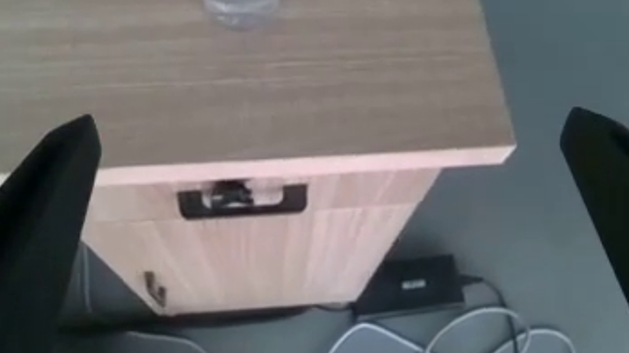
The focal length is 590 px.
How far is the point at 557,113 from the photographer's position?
1.322 m

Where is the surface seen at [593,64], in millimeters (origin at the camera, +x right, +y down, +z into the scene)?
(634, -256, 1383)

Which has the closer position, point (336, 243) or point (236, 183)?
point (236, 183)

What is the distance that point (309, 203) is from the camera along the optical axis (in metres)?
0.532

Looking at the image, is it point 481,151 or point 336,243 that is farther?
point 336,243

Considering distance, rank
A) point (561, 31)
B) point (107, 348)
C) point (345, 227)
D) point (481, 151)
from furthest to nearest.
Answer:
1. point (561, 31)
2. point (107, 348)
3. point (345, 227)
4. point (481, 151)

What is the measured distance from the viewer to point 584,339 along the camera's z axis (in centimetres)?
112.9

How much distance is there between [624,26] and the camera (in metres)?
1.436

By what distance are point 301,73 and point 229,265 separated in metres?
0.356

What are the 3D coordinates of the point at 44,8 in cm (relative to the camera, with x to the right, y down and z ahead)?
(-20.9, -13.0, 44.5)

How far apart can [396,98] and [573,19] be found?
117.8cm

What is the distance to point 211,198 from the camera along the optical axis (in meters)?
0.478

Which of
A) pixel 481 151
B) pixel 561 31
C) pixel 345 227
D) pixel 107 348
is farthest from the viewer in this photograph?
pixel 561 31

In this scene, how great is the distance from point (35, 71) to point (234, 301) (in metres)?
0.577

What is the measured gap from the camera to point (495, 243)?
1187 millimetres

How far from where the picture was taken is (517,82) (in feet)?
4.404

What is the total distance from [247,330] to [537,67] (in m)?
0.863

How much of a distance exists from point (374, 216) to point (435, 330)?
0.587 meters

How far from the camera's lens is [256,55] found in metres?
0.444

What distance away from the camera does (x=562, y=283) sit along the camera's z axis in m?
1.170

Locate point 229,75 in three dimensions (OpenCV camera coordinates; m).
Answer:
(-0.063, -0.074, 0.434)

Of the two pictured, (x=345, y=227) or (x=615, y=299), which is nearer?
(x=345, y=227)

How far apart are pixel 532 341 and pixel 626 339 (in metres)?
0.183
